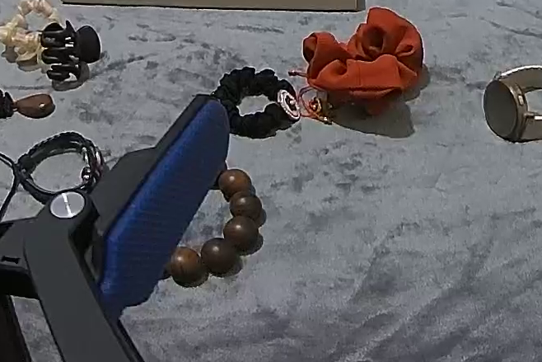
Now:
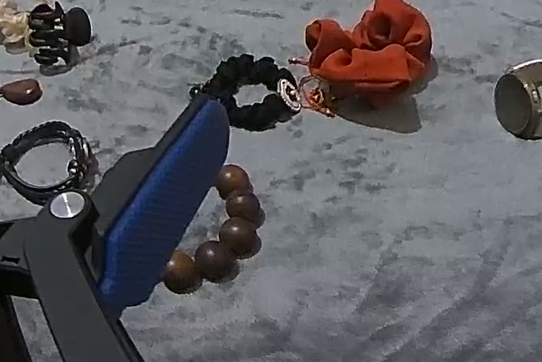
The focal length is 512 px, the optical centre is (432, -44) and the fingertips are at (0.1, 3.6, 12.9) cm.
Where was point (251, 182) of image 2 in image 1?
[253, 185]
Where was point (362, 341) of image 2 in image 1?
[355, 329]
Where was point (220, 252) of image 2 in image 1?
[225, 248]
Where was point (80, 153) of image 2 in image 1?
[93, 161]
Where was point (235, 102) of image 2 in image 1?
[238, 112]
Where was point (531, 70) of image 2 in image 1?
[519, 76]
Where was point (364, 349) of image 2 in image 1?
[358, 335]
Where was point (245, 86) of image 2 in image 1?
[247, 96]
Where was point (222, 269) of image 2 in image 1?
[227, 264]
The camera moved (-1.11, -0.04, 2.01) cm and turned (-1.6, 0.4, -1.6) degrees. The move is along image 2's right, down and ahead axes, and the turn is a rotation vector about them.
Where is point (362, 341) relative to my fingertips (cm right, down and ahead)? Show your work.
In image 1: (355, 329)
Lens distortion: too large to triangulate
Depth ≈ 17.4 cm
Right of the camera ≈ -3.1 cm
Down from the camera ≈ 16.7 cm
Offset = (right, down, depth) - fingertips = (-3.1, 16.7, 17.4) - (0.1, 3.6, 12.9) = (-3.2, 13.1, 4.5) cm
Between the fingers? no
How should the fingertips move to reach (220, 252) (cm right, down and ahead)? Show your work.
In image 1: (225, 248)
Lens distortion: large, but it has little effect on this depth
With the camera's turn undone = (225, 248) rotated by (1.6, -0.4, 1.6) degrees = (216, 224)
Shift in y = 224 - 252 = -28 px
Pixels from centre = 224 - (-44) = 268 px
Depth = (focal length · move down - pixels from centre · move ahead) / shift = (512 · (-0.04) - 268 · 2.01) / (-28) = (-20.48 - 538.68) / (-28) = -559.16 / (-28) = 20.0 cm
Right of the camera ≈ -10.2 cm
Down from the camera ≈ 14.2 cm
Offset = (right, down, depth) - fingertips = (-10.2, 14.2, 20.0) - (0.1, 3.6, 12.9) = (-10.3, 10.6, 7.1) cm
Between the fingers? no
